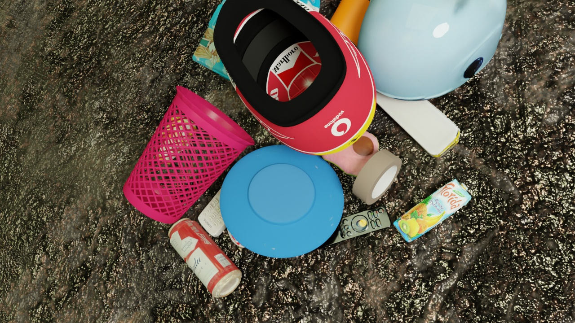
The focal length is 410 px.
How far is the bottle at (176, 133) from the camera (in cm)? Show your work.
Endpoints: (175, 116), (175, 159)
Real size ≈ 9.5 cm
Apparent size = 159 - 116 = 43 px
Depth = focal length × real size / apparent size = 410 × 9.5 / 43 = 90.6 cm
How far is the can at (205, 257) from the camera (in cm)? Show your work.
Endpoints: (174, 223), (233, 291)
Real size ≈ 17.5 cm
Apparent size = √((233 - 174)² + (291 - 223)²) = 90 px
Depth = focal length × real size / apparent size = 410 × 17.5 / 90 = 79.7 cm
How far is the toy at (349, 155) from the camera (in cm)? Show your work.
Endpoints: (330, 162), (376, 137)
Real size ≈ 9.5 cm
Apparent size = √((376 - 330)² + (162 - 137)²) = 52 px
Depth = focal length × real size / apparent size = 410 × 9.5 / 52 = 74.9 cm
